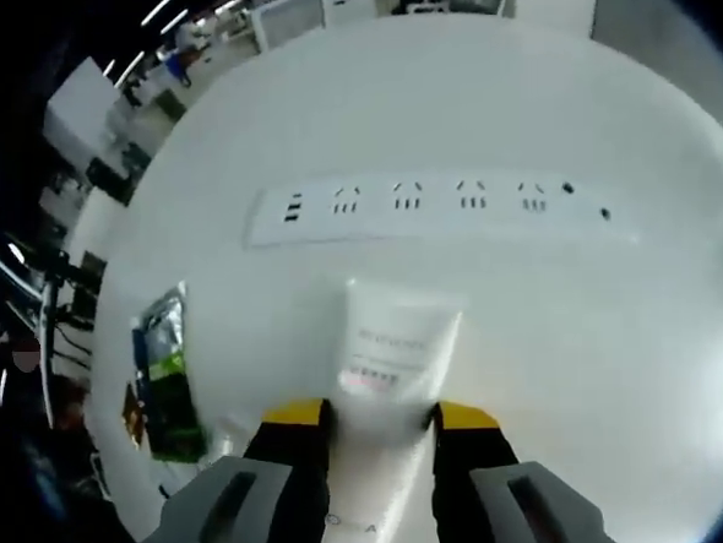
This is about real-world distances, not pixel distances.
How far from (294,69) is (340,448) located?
19.13 inches

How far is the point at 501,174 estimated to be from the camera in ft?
0.495

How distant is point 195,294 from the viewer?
0.192m

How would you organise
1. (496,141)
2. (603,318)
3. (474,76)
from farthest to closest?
(474,76) > (496,141) > (603,318)

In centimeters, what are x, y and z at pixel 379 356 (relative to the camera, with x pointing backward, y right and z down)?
(-11.7, 0.8, 4.0)

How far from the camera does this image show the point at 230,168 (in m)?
0.244

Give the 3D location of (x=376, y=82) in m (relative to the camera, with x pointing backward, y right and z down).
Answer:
(-0.233, 0.012, -0.211)

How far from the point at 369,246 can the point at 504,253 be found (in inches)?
3.17

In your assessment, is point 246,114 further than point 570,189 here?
Yes

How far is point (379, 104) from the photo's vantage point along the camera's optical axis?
213 mm

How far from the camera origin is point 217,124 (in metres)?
0.322

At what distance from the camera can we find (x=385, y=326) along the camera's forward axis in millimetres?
122

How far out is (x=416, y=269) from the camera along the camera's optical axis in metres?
0.145

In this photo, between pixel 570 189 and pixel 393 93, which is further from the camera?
pixel 393 93

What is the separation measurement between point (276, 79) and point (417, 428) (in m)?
0.484

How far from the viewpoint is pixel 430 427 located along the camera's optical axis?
4.06 inches

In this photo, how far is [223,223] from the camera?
21.1 centimetres

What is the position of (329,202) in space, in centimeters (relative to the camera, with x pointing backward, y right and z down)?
(-18.0, -2.4, -4.9)

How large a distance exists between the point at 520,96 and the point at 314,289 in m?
0.261

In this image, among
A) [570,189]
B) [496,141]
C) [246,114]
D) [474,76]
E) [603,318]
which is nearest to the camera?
[603,318]

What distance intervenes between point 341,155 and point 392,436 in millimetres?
199

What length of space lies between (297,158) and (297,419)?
8.03 inches

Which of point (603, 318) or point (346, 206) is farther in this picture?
point (346, 206)
